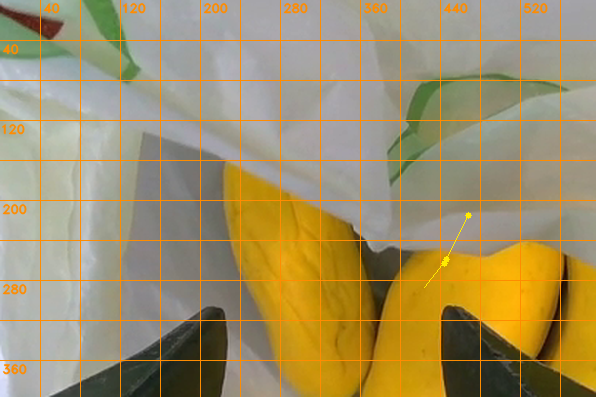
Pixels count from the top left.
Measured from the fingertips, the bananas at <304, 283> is 7.0cm away.
